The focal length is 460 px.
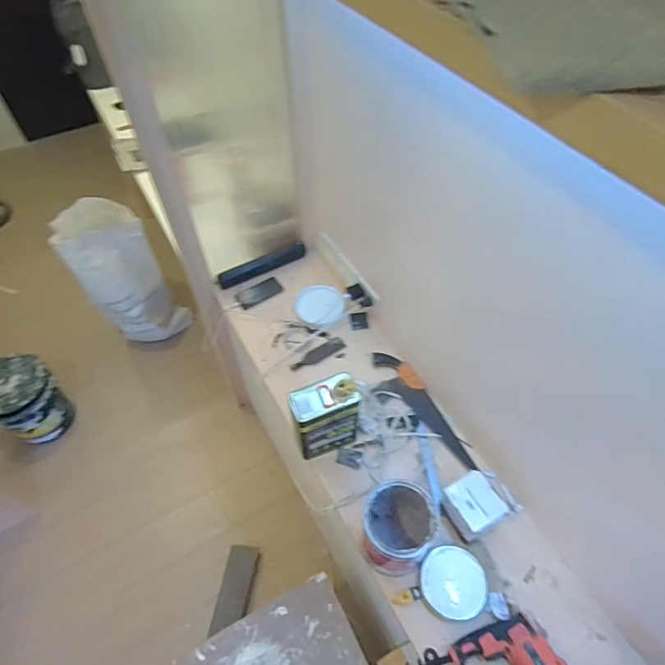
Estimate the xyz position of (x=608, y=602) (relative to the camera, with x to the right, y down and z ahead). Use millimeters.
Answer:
(619, 604, 1036)

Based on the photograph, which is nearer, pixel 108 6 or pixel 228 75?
pixel 108 6

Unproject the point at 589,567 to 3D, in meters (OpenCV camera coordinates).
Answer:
(0.589, 0.540, 1.063)

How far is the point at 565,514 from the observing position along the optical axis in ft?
3.60

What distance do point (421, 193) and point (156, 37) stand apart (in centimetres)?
73.3

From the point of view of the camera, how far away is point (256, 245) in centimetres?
167.6

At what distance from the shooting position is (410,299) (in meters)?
1.38

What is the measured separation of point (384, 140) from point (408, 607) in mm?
1135

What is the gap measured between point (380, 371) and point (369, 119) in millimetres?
726

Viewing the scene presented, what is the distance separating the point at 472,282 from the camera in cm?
117.7

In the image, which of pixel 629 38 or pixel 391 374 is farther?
pixel 391 374

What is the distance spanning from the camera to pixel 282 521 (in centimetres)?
194.2

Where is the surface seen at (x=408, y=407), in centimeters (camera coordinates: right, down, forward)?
(22.7, 22.4, 138.2)

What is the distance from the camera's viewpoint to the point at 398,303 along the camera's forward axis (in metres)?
1.42

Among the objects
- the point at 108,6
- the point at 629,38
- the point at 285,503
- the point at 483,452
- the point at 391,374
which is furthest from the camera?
the point at 285,503

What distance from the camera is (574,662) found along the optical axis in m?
1.03

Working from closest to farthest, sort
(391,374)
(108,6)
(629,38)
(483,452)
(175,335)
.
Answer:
(629,38) < (108,6) < (483,452) < (391,374) < (175,335)

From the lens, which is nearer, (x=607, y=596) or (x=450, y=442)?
(x=607, y=596)

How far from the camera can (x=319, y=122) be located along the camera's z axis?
1.31m

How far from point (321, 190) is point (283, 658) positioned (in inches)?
53.54

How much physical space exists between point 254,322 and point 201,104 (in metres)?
0.65

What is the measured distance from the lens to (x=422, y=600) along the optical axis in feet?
3.54

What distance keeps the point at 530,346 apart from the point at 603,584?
0.56 metres
